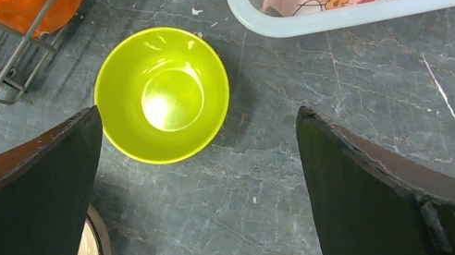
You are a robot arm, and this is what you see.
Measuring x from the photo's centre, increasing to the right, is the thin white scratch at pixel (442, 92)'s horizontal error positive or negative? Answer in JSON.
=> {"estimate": "positive"}
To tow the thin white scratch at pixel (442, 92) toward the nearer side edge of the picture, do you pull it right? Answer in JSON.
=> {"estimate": "yes"}
